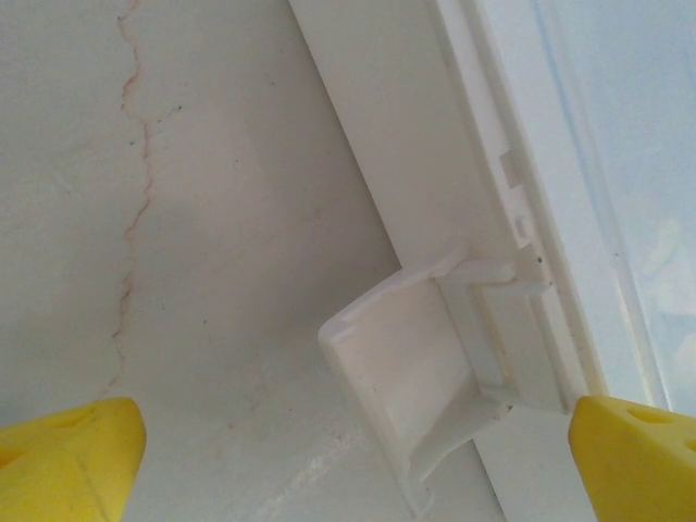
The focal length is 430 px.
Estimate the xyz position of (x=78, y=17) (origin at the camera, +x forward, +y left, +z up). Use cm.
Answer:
(10.9, 7.0, 6.3)

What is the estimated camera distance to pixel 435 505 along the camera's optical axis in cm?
16.7

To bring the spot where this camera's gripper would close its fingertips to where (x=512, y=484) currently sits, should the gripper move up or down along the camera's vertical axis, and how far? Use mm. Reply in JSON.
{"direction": "down", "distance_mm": 53}

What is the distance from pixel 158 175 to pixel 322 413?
9.1cm

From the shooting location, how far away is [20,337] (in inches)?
4.23

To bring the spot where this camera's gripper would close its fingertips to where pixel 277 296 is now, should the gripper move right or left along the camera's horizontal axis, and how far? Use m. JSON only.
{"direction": "left", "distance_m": 0.024}

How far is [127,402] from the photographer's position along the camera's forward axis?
89mm

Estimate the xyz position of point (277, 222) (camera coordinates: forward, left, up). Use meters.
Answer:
(0.134, 0.022, 0.012)

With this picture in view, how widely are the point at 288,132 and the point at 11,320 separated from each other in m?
0.090

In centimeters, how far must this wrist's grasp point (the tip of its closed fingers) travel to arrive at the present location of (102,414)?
5.1

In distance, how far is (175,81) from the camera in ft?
0.393

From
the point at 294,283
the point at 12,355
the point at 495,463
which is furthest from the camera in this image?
the point at 495,463

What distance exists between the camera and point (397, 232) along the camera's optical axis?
5.55 inches

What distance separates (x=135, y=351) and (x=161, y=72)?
78 millimetres

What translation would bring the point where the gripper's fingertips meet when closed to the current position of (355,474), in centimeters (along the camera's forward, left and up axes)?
(5.7, -0.1, -4.1)

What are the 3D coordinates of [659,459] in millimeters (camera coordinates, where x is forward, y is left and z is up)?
(68, -50, -32)

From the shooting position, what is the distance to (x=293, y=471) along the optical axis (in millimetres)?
141

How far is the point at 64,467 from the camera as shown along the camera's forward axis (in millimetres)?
70

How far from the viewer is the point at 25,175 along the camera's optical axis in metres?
0.106

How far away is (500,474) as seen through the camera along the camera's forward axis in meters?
0.166

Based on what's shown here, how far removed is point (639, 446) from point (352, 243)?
0.094 m

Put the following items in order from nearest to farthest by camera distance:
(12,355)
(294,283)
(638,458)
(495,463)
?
1. (638,458)
2. (12,355)
3. (294,283)
4. (495,463)

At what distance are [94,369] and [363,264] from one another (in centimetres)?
8.5

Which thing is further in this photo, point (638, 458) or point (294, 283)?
point (294, 283)

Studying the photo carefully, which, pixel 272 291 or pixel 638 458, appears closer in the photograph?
pixel 638 458

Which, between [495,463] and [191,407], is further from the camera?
[495,463]
